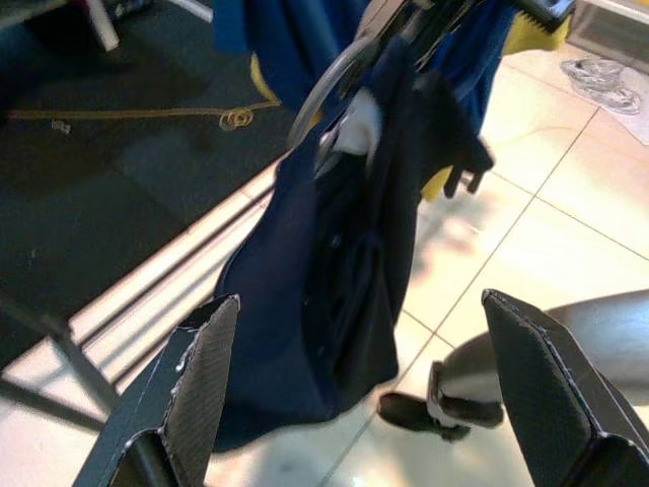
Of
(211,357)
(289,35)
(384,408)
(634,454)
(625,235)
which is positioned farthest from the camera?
(625,235)

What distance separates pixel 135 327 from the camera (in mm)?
821

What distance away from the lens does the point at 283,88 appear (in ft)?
1.892

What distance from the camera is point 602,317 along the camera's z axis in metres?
0.343

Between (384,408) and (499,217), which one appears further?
(499,217)

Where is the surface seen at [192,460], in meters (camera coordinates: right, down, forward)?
(-0.025, 0.040, 0.076)

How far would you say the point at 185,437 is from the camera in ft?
0.241

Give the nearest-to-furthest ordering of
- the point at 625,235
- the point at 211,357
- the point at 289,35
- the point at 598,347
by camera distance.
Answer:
the point at 211,357 < the point at 598,347 < the point at 289,35 < the point at 625,235

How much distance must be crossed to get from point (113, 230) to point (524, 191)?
1.053m

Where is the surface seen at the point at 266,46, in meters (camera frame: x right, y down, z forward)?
(-0.081, -0.261, 0.536)

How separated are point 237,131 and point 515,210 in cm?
75.2

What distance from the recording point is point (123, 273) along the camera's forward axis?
2.817ft

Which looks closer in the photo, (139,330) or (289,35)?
(289,35)

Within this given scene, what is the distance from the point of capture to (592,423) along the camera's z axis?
66 millimetres

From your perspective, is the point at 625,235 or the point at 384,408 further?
the point at 625,235

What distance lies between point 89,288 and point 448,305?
76.8 cm

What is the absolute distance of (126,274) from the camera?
0.859 meters

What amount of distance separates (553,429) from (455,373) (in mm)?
476

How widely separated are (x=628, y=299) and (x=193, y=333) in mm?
376

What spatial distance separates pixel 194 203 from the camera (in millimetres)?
945

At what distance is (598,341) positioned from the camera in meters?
0.337

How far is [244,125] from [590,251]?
939 millimetres

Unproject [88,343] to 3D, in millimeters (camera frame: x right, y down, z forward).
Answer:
(-467, 195, 797)
